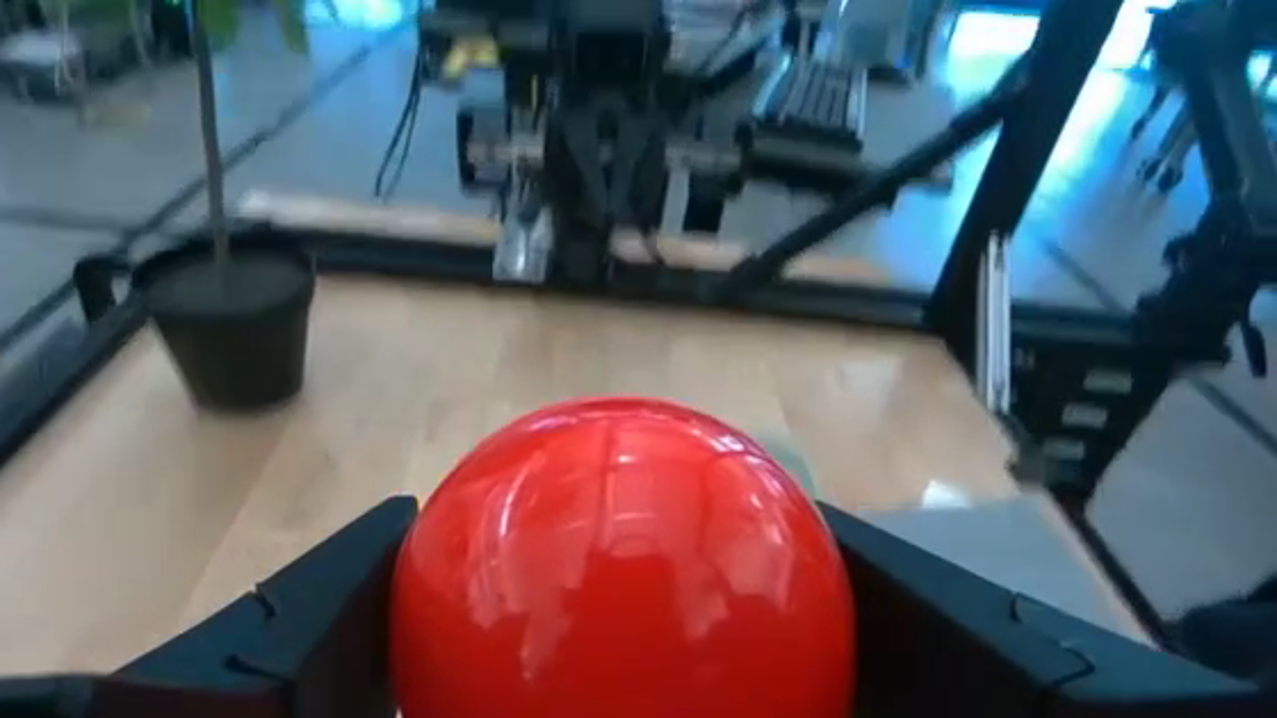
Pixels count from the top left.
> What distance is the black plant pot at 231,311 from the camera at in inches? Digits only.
18.2
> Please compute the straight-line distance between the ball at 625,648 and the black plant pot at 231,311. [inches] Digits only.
17.9
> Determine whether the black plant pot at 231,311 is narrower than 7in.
yep
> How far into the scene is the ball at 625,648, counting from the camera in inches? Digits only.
2.7
